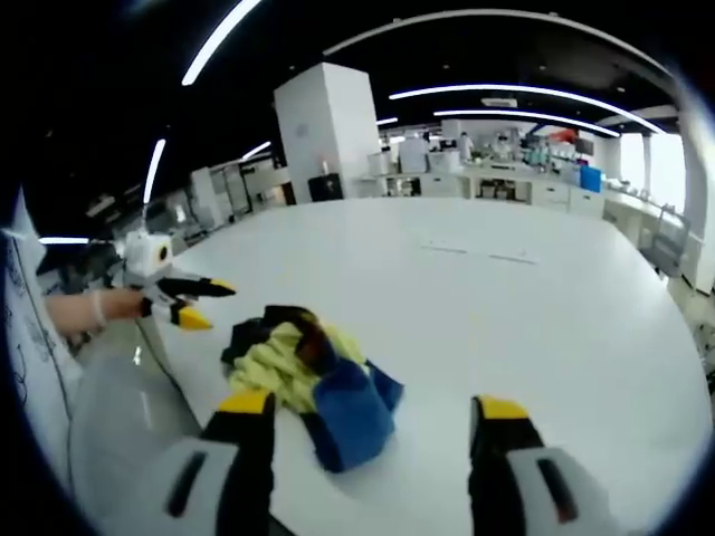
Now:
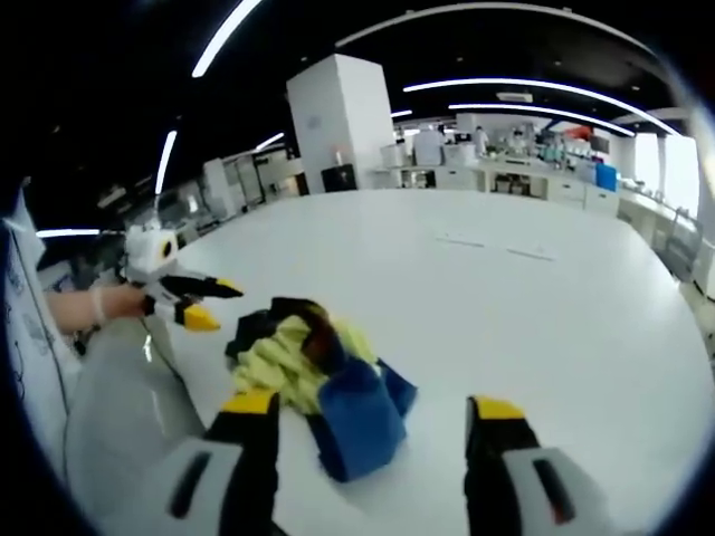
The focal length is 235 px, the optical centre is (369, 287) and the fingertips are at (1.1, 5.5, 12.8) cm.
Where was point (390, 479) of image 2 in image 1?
[381, 470]
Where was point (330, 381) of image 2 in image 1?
[322, 381]
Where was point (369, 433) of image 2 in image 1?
[360, 427]
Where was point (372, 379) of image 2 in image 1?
[361, 377]
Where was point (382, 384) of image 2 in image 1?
[371, 383]
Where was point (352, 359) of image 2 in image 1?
[342, 360]
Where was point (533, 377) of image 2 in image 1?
[517, 375]
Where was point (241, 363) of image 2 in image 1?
[238, 368]
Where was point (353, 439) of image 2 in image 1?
[347, 433]
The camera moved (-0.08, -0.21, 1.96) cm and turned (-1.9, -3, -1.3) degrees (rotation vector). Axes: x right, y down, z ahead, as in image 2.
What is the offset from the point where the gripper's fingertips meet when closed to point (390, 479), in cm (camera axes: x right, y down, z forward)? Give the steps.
Same point in image 1: (381, 470)
Lens distortion: too large to triangulate
Depth by eye ≈ 14.9 cm
Right of the camera ≈ 1.8 cm
Down from the camera ≈ 16.2 cm
Offset = (right, down, depth) − fingertips = (1.8, 16.2, 14.9) − (1.1, 5.5, 12.8) = (0.7, 10.7, 2.1) cm
Between the fingers? no
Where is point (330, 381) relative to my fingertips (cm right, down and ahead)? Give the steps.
Same point in image 1: (322, 381)
Lens distortion: too large to triangulate
Depth by eye ≈ 19.4 cm
Right of the camera ≈ -3.4 cm
Down from the camera ≈ 8.2 cm
Offset = (right, down, depth) − fingertips = (-3.4, 8.2, 19.4) − (1.1, 5.5, 12.8) = (-4.5, 2.7, 6.6) cm
Between the fingers? no
